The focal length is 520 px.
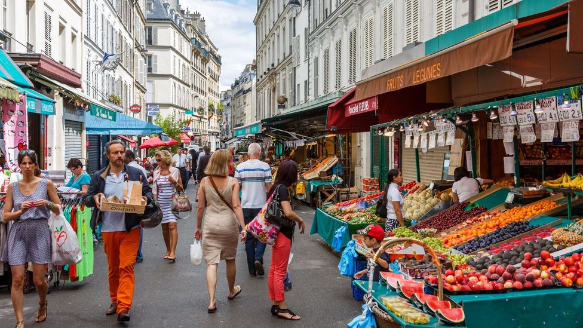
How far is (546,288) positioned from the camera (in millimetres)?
4477

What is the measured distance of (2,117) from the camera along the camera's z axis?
10180 mm

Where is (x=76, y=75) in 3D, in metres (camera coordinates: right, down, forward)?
(-6.29, -2.58, 15.20)

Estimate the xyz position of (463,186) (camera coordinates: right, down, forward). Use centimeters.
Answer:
(292, 38, 887)

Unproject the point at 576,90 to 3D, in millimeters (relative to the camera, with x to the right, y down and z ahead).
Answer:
(2914, -751, 5320)

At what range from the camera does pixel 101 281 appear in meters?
7.32

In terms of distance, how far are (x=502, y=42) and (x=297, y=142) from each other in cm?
1393

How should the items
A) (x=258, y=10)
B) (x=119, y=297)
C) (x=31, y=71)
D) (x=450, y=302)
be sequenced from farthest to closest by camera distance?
(x=258, y=10) → (x=31, y=71) → (x=119, y=297) → (x=450, y=302)

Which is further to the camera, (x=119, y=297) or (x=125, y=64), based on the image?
(x=125, y=64)

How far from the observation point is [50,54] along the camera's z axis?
640 inches

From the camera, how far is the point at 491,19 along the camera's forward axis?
6.52 metres

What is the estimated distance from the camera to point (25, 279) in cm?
672

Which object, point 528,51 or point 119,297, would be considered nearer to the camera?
point 119,297

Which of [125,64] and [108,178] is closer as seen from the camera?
[108,178]

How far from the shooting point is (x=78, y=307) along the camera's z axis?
6.11 meters

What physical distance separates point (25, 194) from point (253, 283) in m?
3.23

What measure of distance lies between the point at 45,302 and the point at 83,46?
17.7m

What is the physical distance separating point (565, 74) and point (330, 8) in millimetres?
16822

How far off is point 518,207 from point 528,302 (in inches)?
131

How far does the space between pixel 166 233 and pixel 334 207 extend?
11.7 feet

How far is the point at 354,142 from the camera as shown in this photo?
19875 millimetres

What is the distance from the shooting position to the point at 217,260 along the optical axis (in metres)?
5.94

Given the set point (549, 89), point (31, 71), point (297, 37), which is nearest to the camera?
point (549, 89)
